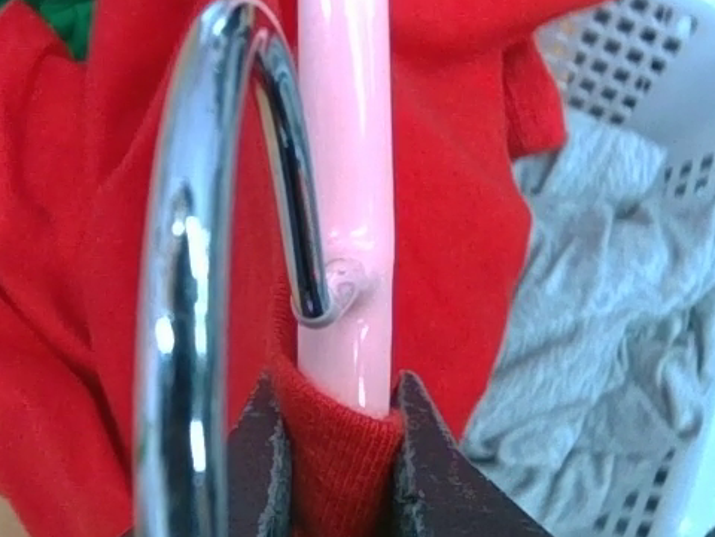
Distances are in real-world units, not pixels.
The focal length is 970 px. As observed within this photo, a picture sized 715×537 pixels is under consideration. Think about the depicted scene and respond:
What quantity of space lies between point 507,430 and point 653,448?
0.056 meters

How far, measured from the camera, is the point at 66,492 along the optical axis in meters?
0.289

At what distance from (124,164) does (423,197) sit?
0.308 feet

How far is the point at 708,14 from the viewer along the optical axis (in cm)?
37.9

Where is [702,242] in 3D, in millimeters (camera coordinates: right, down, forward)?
(122, -9, 342)

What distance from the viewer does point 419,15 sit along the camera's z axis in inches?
10.55

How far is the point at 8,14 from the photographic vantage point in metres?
0.326

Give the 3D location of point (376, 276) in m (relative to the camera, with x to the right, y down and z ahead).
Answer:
(0.002, 0.001, 0.118)

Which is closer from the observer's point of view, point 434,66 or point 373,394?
point 373,394

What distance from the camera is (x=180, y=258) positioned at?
6.3 cm

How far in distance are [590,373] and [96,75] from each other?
191mm

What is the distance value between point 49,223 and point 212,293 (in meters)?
0.278

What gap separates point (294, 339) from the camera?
4.74 inches

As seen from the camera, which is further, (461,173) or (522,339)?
(522,339)

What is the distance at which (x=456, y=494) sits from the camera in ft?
0.319

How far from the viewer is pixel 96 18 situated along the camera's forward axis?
322 millimetres

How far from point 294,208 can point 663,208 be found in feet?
0.903

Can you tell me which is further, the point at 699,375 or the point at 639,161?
the point at 639,161

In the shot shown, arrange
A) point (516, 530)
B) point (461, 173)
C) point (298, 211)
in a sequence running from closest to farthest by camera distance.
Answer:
point (516, 530) → point (298, 211) → point (461, 173)

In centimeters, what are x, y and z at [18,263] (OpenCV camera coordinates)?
(-11.2, -0.2, 31.8)

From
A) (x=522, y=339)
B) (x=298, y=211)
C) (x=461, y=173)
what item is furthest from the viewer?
(x=522, y=339)

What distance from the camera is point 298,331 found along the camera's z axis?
0.391 ft

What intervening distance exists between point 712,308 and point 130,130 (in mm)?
212
